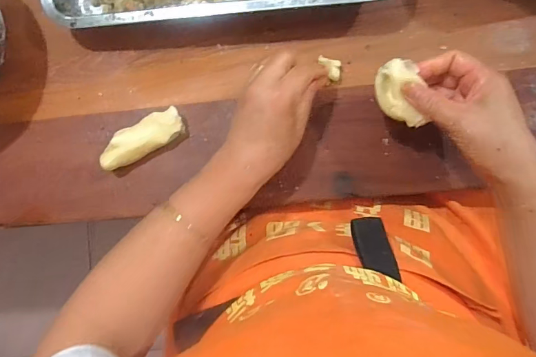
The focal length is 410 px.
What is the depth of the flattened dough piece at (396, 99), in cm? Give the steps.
Edge pixels: (407, 60), (408, 127)
Physical size ~ 6.3 cm
Apparent size = sqrt((408 - 407)**2 + (127 - 60)**2) = 67 px
Depth = focal length * physical size / apparent size = 410 * 6.3 / 67 = 38.6 cm
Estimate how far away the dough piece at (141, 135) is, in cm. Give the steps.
Edge pixels: (99, 162), (182, 118)
Physical size ~ 10.4 cm
Apparent size = sqrt((182 - 99)**2 + (162 - 118)**2) = 94 px
Depth = focal length * physical size / apparent size = 410 * 10.4 / 94 = 45.4 cm
